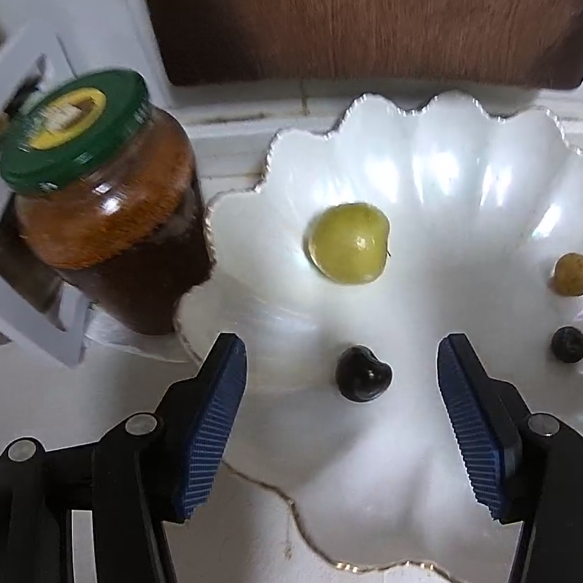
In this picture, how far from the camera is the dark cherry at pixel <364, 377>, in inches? The range from the camera to the dark cherry at pixel <364, 377> is 8.0 inches.
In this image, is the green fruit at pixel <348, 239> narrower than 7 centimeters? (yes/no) yes
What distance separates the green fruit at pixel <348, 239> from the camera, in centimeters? From the viewpoint of this photo, the green fruit at pixel <348, 239> is 23.2 centimeters away.
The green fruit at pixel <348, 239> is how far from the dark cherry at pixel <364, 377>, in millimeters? The direct distance between the dark cherry at pixel <364, 377> and the green fruit at pixel <348, 239> works out to 74 millimeters.
